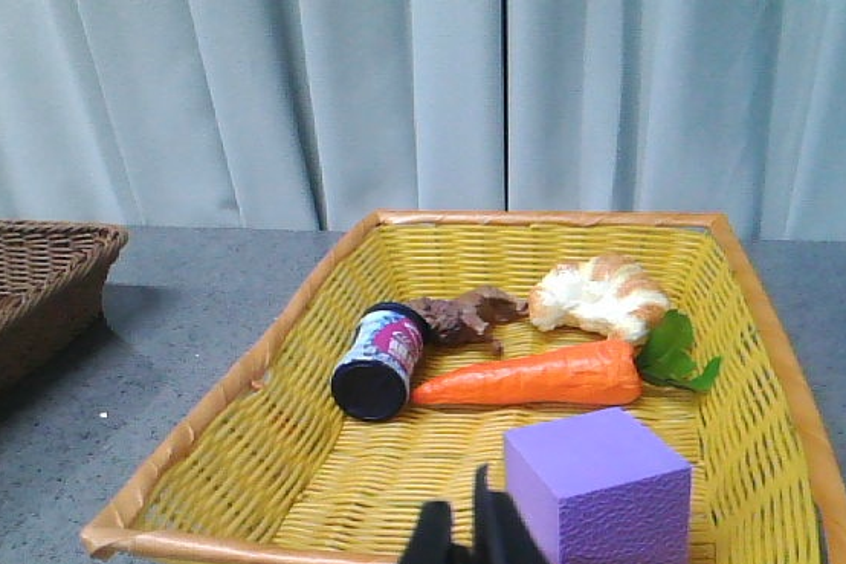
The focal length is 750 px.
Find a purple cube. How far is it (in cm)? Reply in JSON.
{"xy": [600, 494], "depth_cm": 29.2}
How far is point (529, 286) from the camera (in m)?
0.598
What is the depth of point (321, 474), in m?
0.421
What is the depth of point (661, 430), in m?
0.443
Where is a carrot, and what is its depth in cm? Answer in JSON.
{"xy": [527, 376], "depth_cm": 45.8}
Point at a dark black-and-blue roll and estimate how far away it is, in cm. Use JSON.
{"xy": [382, 363], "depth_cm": 44.0}
